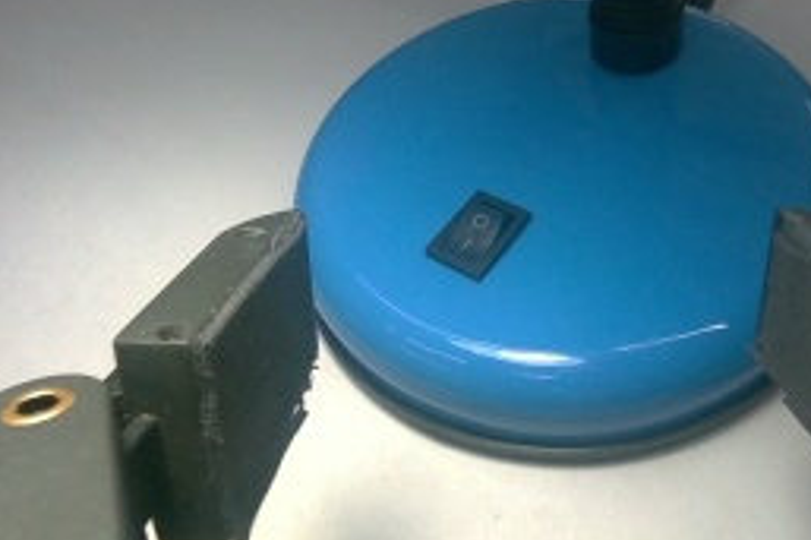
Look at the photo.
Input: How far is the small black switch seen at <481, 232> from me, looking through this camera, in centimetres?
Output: Maybe 15.2 cm.
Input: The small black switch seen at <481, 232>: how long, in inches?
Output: around 0.7 in
